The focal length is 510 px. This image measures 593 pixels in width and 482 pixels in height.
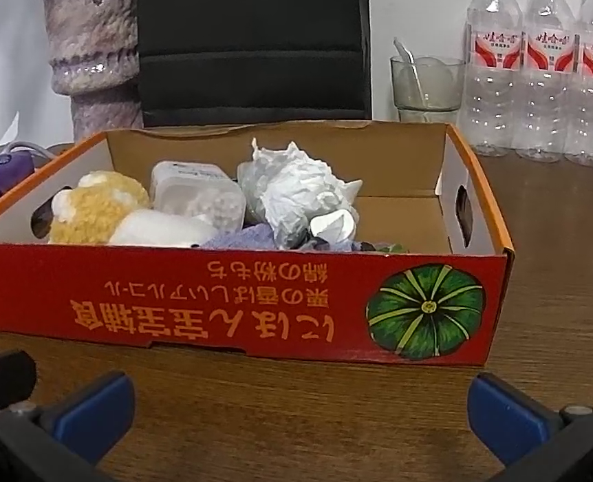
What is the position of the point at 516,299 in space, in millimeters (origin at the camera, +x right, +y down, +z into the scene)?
(144, 38, 311)

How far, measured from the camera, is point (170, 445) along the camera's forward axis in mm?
224

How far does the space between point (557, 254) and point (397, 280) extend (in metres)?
0.197

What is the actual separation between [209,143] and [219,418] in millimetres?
285

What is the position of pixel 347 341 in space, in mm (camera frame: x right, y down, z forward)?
(26, 51, 259)

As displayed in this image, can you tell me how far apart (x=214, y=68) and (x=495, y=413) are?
19.38 inches

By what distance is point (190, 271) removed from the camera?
250 millimetres

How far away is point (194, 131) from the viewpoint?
1.494 ft

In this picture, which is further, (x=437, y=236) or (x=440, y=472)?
(x=437, y=236)

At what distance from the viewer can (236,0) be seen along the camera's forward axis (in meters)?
0.491

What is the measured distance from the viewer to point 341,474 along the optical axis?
0.206m

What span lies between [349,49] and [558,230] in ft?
0.857

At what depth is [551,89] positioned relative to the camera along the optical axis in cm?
50.2

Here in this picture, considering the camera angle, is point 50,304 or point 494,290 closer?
point 494,290

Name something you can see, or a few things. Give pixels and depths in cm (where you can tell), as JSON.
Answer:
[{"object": "glass", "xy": [424, 86]}, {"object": "red cardboard box", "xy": [232, 303], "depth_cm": 25.7}, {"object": "white plastic tub", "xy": [197, 191], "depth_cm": 36.9}, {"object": "yellow plush toy", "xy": [95, 208], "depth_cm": 29.1}]

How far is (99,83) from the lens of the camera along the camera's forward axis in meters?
0.560

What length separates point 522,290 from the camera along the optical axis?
1.047 ft

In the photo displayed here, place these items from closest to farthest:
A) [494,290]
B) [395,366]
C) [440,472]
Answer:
1. [440,472]
2. [494,290]
3. [395,366]
